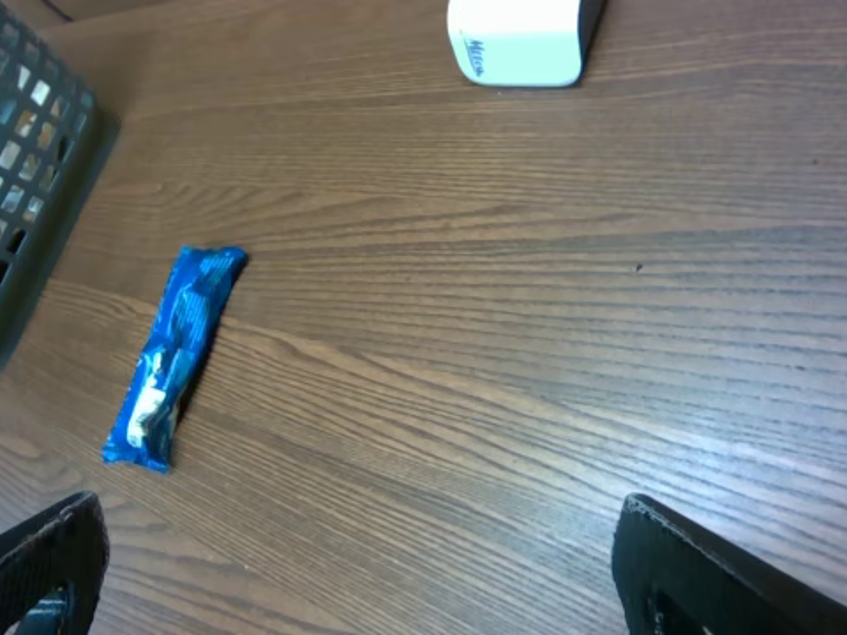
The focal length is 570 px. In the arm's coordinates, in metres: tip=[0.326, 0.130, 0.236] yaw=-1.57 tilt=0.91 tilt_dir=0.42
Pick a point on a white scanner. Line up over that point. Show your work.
White scanner: at (521, 37)
Where the gripper would land: (573, 538)
Error right in the picture ≈ 0.011 m (as if seen from straight overhead; perspective puts the point's pixel left of the landing spot)
Error up in the picture ≈ 0.299 m
Picture right, in the arm's axes = (cos(yaw), sin(yaw)) = (cos(-1.57), sin(-1.57)) = (0.001, -1.000)
Picture up, in the arm's axes = (-sin(yaw), cos(yaw)) = (1.000, 0.001)
Move = error right · picture right + error up · picture up = 0.011 · (0.001, -1.000) + 0.299 · (1.000, 0.001) = (0.299, -0.011) m
Goal = tip + move = (0.326, 0.130) + (0.299, -0.011) = (0.625, 0.119) m
Distance to move = √(0.299² + (-0.011)²) = 0.299 m
Lined up to begin with (within 0.02 m)? 0.299 ≥ 0.02, so no
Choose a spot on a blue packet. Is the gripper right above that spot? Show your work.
Blue packet: at (207, 267)
Where the gripper would land: (573, 538)
Error right in the picture ≈ -0.262 m
Error up in the picture ≈ 0.208 m
Picture right, in the arm's axes = (cos(yaw), sin(yaw)) = (cos(-1.57), sin(-1.57)) = (0.001, -1.000)
Picture up, in the arm's axes = (-sin(yaw), cos(yaw)) = (1.000, 0.001)
Move = error right · picture right + error up · picture up = -0.262 · (0.001, -1.000) + 0.208 · (1.000, 0.001) = (0.208, 0.262) m
Goal = tip + move = (0.326, 0.130) + (0.208, 0.262) = (0.534, 0.392) m
Distance to move = √(0.208² + 0.262²) = 0.335 m
Lined up (within 0.02 m)? 0.335 ≥ 0.02, so no
